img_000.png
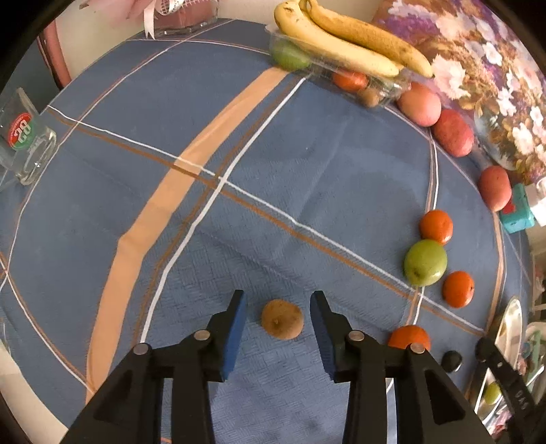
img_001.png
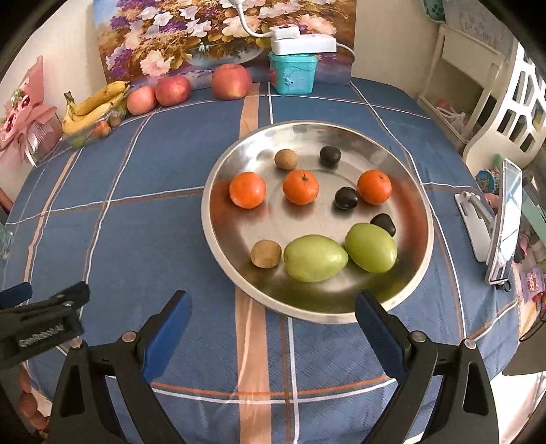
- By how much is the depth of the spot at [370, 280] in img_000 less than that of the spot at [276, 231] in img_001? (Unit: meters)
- 0.052 m
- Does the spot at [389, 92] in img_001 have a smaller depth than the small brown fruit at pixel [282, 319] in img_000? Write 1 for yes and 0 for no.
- 0
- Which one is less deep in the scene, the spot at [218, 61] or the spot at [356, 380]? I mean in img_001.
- the spot at [356, 380]
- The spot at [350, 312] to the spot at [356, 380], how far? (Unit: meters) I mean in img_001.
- around 0.068 m
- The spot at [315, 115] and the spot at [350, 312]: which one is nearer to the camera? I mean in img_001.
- the spot at [350, 312]
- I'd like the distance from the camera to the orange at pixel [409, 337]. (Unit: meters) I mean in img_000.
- around 0.120 m
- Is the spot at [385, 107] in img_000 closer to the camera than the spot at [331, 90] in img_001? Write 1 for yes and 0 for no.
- 1
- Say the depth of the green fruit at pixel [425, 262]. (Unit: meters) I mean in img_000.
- around 0.132 m
